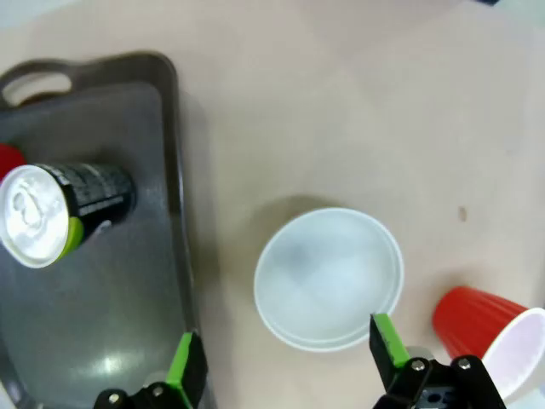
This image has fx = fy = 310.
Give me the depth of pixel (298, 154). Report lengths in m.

Estimated at 0.251 meters.

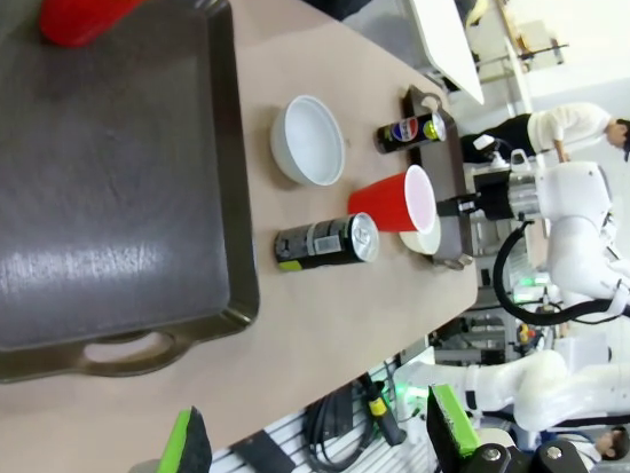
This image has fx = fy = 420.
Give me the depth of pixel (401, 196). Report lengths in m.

Estimated at 0.546 meters.

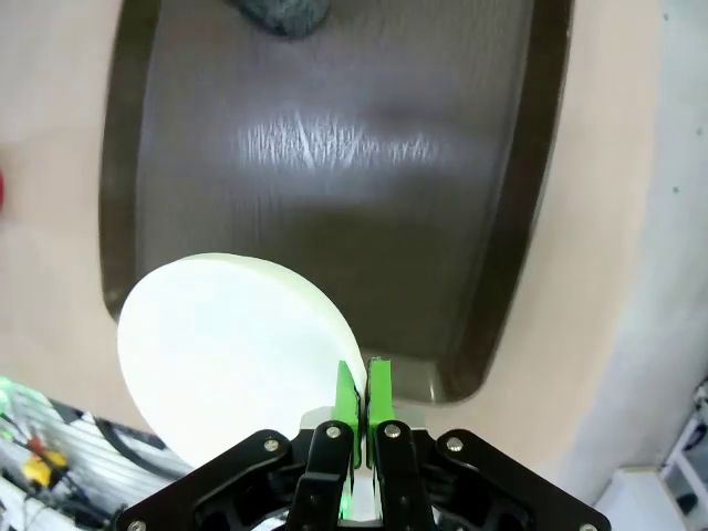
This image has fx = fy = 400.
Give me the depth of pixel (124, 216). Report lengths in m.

Estimated at 0.259 meters.

